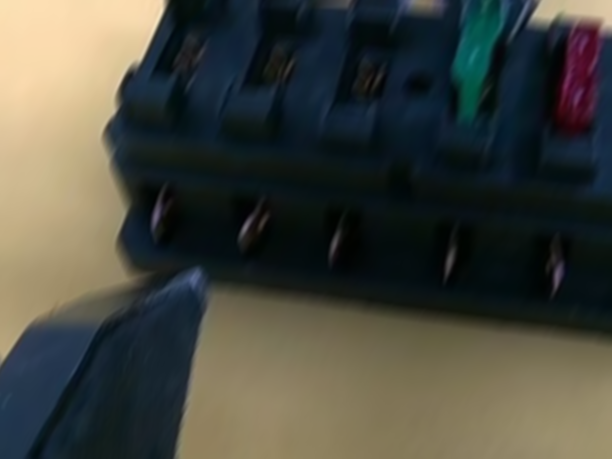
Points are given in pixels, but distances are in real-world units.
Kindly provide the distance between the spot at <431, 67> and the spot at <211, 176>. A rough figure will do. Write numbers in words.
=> four centimetres
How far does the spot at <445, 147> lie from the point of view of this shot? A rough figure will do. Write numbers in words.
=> twelve centimetres
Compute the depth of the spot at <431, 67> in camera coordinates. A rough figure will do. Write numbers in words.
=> fourteen centimetres
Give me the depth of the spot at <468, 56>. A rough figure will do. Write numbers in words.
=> twelve centimetres
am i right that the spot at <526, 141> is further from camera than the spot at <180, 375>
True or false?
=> true
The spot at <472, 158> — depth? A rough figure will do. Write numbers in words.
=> twelve centimetres
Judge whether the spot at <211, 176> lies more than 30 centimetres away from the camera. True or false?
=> false
